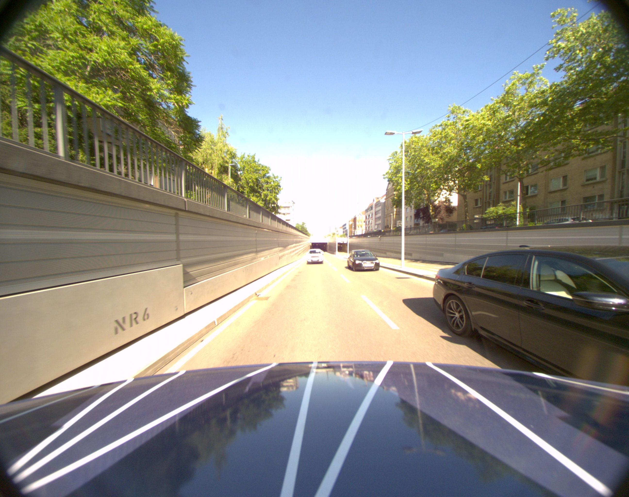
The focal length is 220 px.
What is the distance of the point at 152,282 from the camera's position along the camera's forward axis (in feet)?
12.3

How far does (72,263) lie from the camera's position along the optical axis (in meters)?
2.55

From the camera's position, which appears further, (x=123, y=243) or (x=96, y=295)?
(x=123, y=243)

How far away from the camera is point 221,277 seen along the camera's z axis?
6.69 m

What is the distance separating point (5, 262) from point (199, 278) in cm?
320

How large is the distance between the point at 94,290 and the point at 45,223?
927mm

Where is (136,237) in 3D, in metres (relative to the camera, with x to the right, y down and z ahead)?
(-2.80, -0.21, 3.44)

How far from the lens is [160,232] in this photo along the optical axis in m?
4.00

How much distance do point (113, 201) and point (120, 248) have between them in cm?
68

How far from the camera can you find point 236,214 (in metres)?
8.38

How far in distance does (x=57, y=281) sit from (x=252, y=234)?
745 cm

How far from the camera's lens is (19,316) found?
2.06 metres

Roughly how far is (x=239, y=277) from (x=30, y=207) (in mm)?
5828

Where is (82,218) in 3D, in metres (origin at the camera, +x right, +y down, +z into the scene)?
(-2.82, -0.39, 2.67)

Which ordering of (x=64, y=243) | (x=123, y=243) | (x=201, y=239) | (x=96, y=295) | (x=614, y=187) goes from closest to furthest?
(x=64, y=243), (x=96, y=295), (x=123, y=243), (x=201, y=239), (x=614, y=187)

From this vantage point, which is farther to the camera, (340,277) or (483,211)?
(483,211)

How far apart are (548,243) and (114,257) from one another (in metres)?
19.8

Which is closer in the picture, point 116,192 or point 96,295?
point 96,295

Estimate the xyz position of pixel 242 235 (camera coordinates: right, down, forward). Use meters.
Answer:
(-2.80, -0.58, 8.41)

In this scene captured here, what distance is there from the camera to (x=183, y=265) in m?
4.69

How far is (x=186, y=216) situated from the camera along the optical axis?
4569 mm

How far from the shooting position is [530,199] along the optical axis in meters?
28.9

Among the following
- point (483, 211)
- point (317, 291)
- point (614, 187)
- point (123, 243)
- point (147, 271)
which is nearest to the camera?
point (123, 243)
